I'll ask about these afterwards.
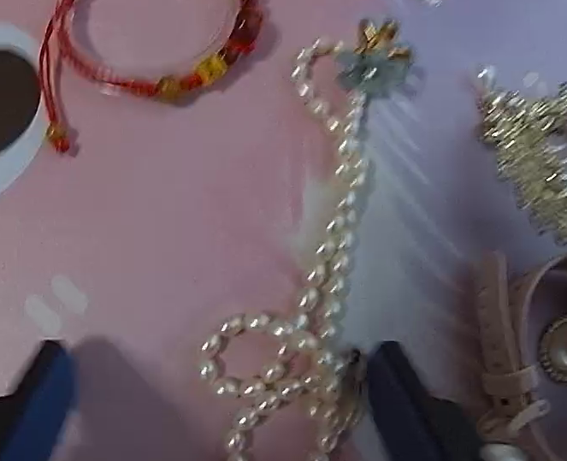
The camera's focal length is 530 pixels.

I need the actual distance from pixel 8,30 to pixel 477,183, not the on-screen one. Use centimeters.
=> 15.6 centimetres
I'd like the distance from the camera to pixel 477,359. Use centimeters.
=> 13.8 centimetres
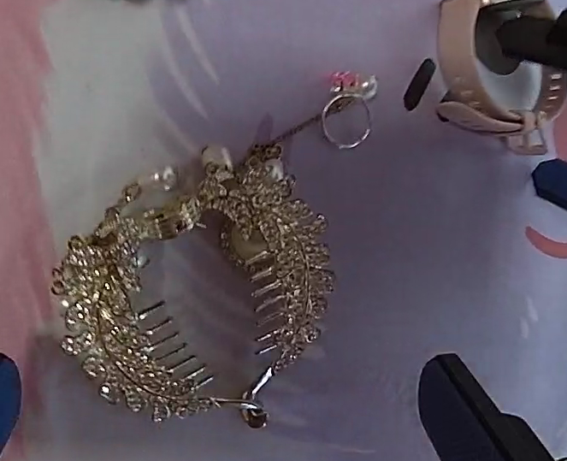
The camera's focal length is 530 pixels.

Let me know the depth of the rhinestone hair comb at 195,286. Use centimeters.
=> 13.9 centimetres
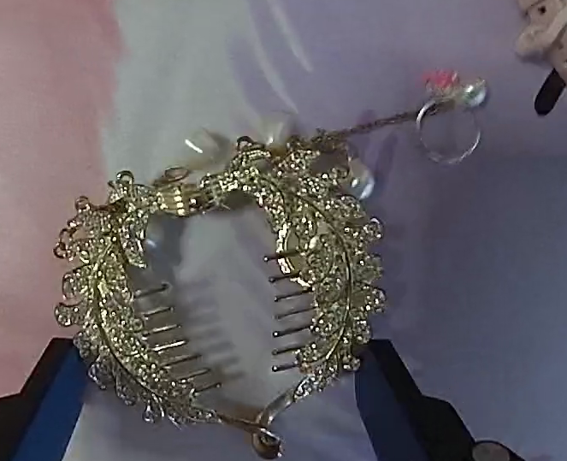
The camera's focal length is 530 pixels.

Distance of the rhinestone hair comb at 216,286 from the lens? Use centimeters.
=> 12.3 centimetres
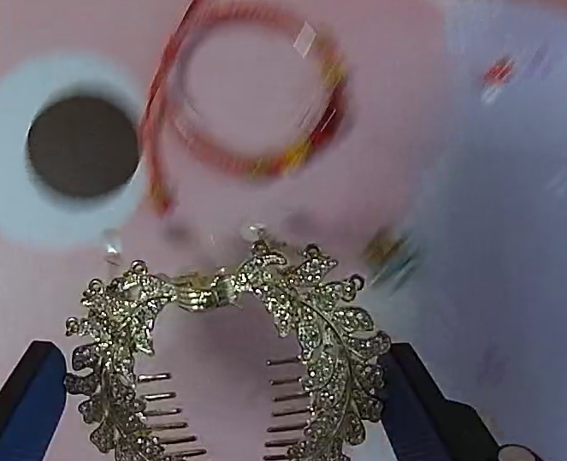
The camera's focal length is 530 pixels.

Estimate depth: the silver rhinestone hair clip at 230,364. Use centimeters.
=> 17.9 centimetres
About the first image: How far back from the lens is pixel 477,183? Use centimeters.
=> 15.3 centimetres
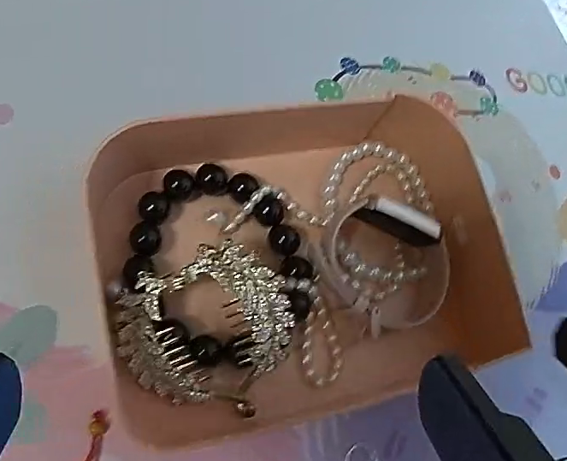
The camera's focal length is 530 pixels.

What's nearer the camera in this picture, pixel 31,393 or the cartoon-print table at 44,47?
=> pixel 31,393
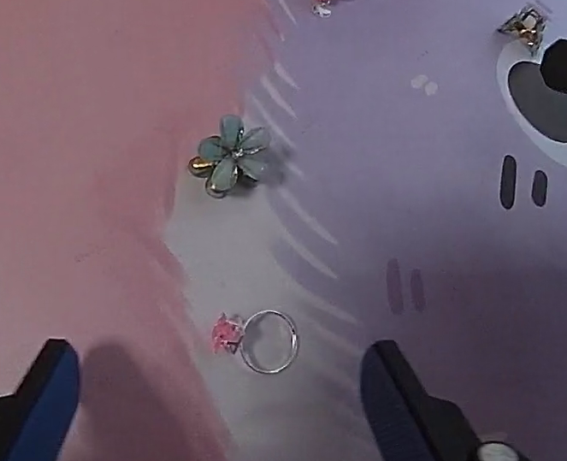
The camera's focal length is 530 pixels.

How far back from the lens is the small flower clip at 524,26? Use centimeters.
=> 20.1 centimetres
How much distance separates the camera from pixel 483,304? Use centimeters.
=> 15.6 centimetres
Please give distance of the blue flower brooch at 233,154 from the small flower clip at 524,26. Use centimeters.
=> 14.9 centimetres
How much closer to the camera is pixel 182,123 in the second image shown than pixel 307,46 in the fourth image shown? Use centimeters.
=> 5.2 centimetres
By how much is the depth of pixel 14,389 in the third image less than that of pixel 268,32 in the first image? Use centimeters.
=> 4.0 centimetres
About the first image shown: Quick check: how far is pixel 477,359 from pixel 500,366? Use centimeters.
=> 1.1 centimetres
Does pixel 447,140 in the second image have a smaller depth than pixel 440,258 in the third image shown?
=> no
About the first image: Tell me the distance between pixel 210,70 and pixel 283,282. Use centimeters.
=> 6.2 centimetres
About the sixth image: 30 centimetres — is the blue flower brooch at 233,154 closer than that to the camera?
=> yes
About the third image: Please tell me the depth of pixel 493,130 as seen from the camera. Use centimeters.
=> 13.0 centimetres
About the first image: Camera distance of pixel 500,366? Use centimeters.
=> 12.7 centimetres
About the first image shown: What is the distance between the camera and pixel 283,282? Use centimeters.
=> 13.5 centimetres
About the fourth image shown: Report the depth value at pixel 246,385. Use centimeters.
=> 18.0 centimetres
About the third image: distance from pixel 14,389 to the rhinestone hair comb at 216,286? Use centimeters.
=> 5.9 centimetres
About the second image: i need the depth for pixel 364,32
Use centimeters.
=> 15.9 centimetres
